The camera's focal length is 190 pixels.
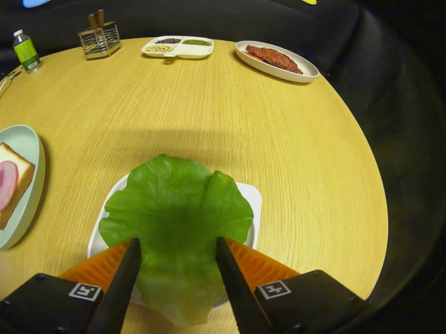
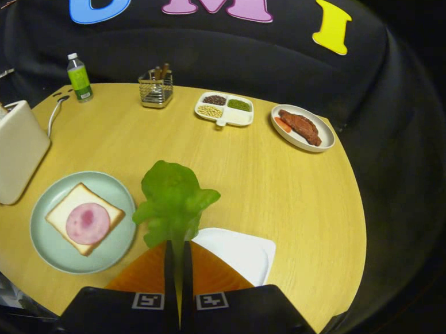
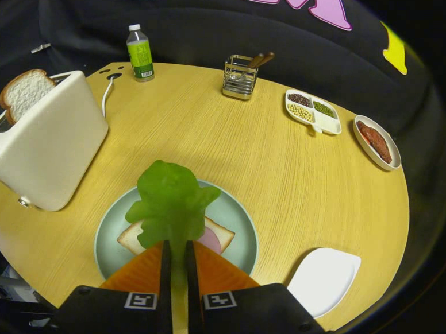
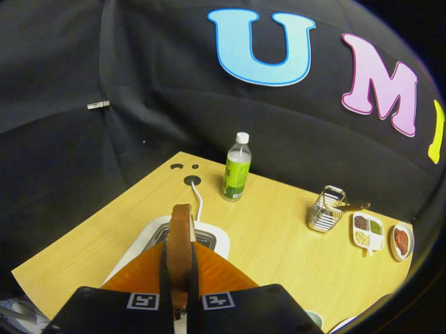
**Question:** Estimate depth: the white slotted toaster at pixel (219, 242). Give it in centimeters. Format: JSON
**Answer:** {"answer_cm": 24}

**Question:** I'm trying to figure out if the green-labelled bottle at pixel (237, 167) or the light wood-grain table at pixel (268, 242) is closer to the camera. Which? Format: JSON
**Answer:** {"answer": "light wood-grain table"}

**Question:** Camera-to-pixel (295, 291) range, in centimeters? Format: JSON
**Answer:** {"answer_cm": 30}

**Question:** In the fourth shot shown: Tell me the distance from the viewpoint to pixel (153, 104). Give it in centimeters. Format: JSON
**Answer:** {"answer_cm": 73}

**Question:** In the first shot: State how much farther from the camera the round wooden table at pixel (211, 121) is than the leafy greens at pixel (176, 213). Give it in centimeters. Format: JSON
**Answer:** {"answer_cm": 9}

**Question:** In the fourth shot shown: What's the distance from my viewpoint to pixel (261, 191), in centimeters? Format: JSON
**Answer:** {"answer_cm": 61}

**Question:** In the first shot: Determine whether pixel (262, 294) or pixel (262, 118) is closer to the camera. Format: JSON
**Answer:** {"answer": "pixel (262, 294)"}

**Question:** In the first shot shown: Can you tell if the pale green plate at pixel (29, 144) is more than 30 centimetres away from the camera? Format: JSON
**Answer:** {"answer": false}

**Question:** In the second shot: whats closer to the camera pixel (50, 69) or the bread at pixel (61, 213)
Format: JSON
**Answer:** {"answer": "bread at pixel (61, 213)"}

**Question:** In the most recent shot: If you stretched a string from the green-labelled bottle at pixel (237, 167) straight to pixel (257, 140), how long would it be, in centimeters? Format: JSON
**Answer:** {"answer_cm": 22}

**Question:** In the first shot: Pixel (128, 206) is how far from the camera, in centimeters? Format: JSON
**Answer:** {"answer_cm": 14}

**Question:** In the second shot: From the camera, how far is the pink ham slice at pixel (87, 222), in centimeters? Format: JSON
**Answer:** {"answer_cm": 21}

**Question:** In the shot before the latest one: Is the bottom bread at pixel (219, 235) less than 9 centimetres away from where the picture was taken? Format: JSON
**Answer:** {"answer": false}

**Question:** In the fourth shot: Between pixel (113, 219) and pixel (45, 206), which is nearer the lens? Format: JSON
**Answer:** {"answer": "pixel (113, 219)"}

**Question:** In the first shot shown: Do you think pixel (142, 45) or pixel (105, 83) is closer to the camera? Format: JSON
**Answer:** {"answer": "pixel (105, 83)"}

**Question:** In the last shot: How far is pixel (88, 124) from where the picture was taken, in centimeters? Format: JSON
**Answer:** {"answer_cm": 64}

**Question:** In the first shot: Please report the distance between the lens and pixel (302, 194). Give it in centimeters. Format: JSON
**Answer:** {"answer_cm": 20}

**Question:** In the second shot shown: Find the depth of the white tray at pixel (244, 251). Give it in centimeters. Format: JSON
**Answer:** {"answer_cm": 25}

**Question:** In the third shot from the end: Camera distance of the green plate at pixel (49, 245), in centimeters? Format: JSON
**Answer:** {"answer_cm": 17}

